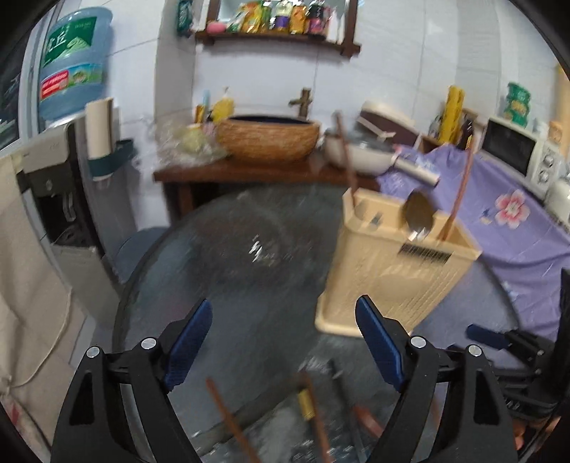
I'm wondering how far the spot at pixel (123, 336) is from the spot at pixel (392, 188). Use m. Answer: 0.857 meters.
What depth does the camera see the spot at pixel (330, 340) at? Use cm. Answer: 24.4 centimeters.
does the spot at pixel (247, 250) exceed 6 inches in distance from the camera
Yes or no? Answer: Yes.
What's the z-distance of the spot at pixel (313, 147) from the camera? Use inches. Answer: 30.0 inches.
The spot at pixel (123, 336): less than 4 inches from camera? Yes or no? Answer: No.
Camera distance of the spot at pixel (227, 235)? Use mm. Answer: 392 millimeters.
